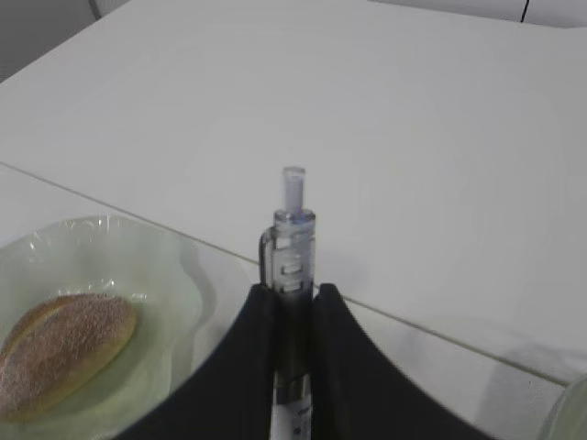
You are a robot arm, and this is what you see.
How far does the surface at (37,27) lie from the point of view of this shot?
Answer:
About 1.098 m.
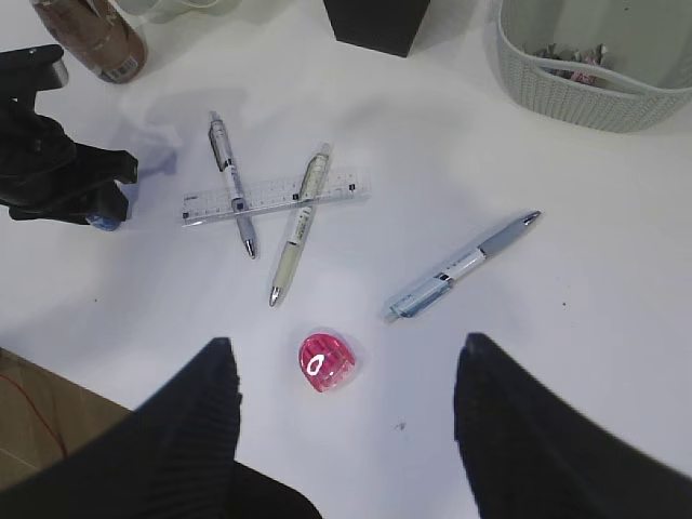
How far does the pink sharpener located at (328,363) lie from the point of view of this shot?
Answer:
About 0.404 m.
